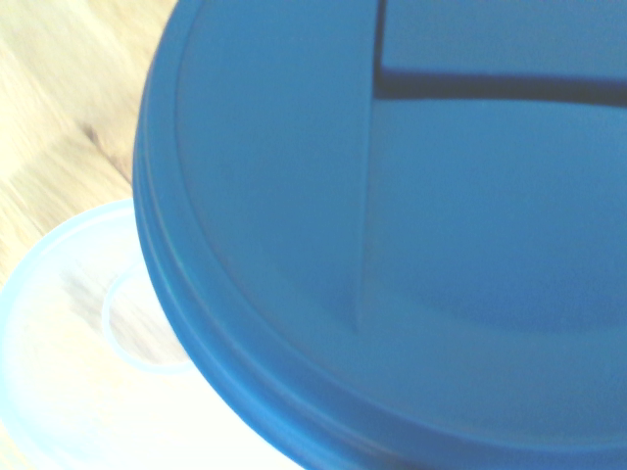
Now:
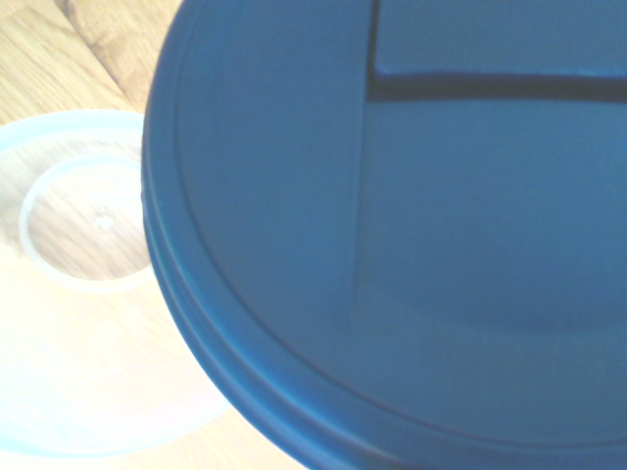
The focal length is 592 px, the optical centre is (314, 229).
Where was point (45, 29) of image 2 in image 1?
[76, 149]
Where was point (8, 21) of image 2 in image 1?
[48, 145]
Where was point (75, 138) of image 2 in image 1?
[100, 230]
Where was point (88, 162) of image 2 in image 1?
[111, 249]
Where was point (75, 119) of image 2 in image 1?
[100, 215]
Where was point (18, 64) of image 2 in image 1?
[56, 176]
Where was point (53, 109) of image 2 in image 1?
[83, 209]
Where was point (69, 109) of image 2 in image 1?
[95, 208]
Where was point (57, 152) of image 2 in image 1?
[86, 243]
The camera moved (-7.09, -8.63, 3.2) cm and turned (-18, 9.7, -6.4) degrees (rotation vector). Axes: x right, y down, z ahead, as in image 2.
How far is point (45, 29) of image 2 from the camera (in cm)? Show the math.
In image 1: (76, 149)
Lens distortion: small
Corrected for the turn = (76, 149) rotated by (18, -9.7, 6.4) degrees = (-62, -114)
Disparity in y = -114 − 29 = -143 px
Pixels from centre = -114 − 229 = -343 px
Depth = (focal length × move down − pixels from centre × move ahead) / disparity = (592 × (-8.63) − (-343) × 3.2) / (-143) = (-5108.96 − (-1097.6)) / (-143) = -4011.36 / (-143) = 28.1 cm
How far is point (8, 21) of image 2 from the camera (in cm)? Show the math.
In image 1: (48, 145)
Lens distortion: small
Corrected for the turn = (48, 145) rotated by (18, -9.7, 6.4) degrees = (-100, -126)
Disparity in y = -126 − 21 = -147 px
Pixels from centre = -126 − 229 = -355 px
Depth = (focal length × move down − pixels from centre × move ahead) / disparity = (592 × (-8.63) − (-355) × 3.2) / (-147) = (-5108.96 − (-1136)) / (-147) = -3972.96 / (-147) = 27.0 cm
